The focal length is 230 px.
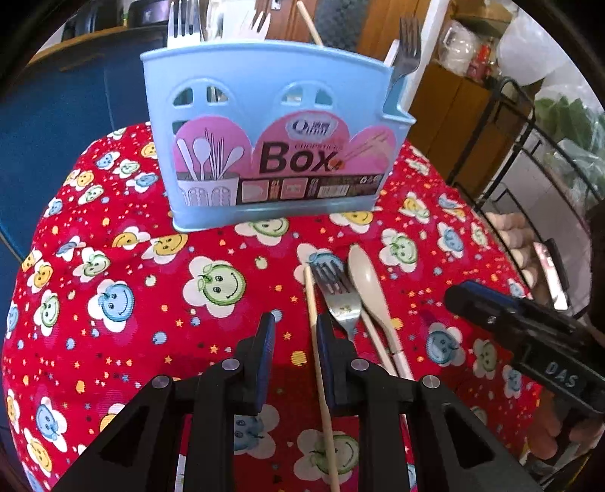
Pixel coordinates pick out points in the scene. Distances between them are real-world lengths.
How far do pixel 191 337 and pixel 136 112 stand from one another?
866 mm

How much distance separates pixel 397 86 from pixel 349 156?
0.091m

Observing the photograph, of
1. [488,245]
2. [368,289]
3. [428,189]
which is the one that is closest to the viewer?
[368,289]

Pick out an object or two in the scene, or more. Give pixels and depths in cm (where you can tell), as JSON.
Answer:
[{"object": "blue box", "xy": [272, 125], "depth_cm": 11.8}, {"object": "chopstick", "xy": [316, 356]}, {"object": "red cloth", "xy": [125, 265], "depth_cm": 13.8}]

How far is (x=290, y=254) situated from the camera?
162 mm

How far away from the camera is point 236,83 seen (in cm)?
9.4

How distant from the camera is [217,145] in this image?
122 mm

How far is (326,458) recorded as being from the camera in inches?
3.66

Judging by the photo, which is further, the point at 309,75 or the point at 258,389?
the point at 309,75

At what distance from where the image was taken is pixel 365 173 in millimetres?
173

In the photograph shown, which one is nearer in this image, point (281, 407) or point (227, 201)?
point (281, 407)

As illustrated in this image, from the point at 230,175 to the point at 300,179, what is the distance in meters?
0.049

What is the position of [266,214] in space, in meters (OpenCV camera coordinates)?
(-0.024, -0.035, 0.177)

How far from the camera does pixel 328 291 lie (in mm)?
145

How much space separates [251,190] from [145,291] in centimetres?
9.8

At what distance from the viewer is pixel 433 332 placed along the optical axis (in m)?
0.148

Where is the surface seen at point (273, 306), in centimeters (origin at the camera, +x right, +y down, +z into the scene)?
(-1.5, 2.9, 14.2)

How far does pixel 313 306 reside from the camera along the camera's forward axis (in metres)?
0.142
